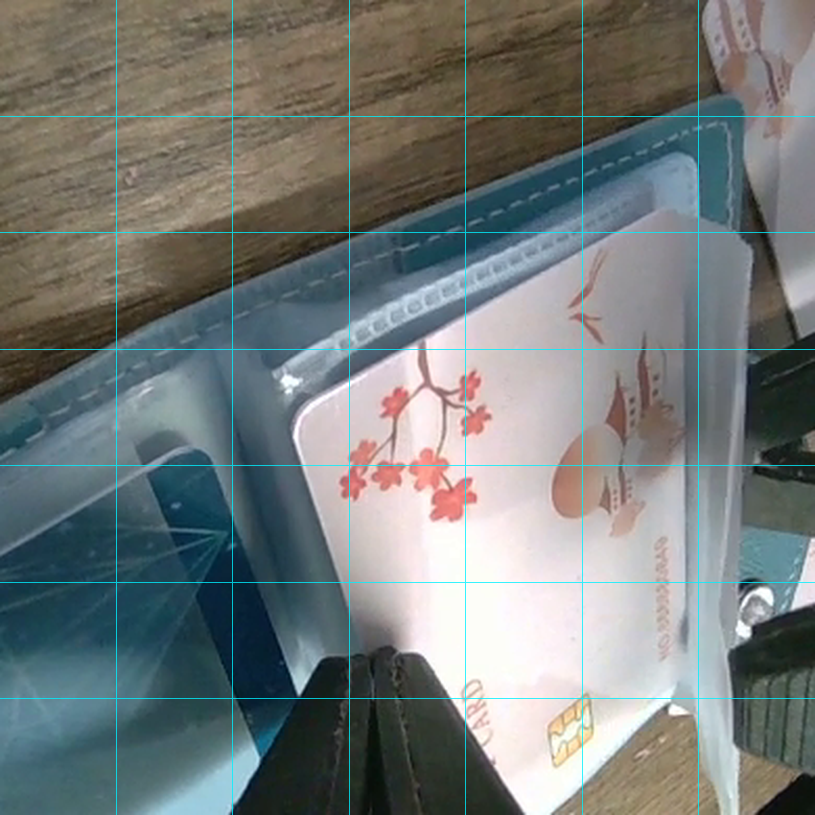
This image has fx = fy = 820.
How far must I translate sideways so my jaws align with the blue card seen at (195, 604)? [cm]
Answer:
It comes to 1.9 centimeters left.
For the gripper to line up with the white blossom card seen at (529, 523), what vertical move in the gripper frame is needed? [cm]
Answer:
2.0 centimeters up.
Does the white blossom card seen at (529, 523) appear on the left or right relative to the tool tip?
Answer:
For the white blossom card seen at (529, 523), it's right.
